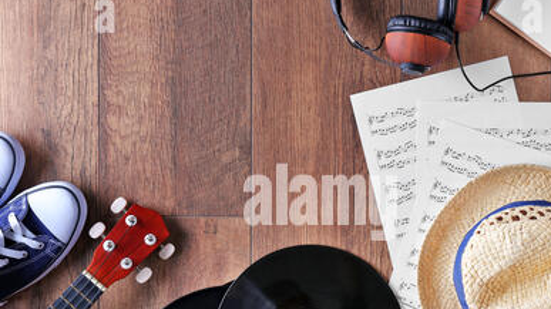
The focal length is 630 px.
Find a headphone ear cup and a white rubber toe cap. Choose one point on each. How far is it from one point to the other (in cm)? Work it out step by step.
Headphone ear cup: pixel (417, 40), depth ≈ 76.2 cm
White rubber toe cap: pixel (59, 210), depth ≈ 84.6 cm
Offset across the image ≈ 50.8 cm
Depth offset = 84.6 − 76.2 = 8.4 cm
Total distance = √(offset across the image² + depth offset²) = √(50.8² + 8.4²) = 51.5 cm
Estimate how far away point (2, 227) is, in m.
0.848
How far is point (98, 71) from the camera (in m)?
0.878
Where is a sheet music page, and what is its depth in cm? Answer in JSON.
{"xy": [442, 190], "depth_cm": 85.4}
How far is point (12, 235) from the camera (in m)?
0.846
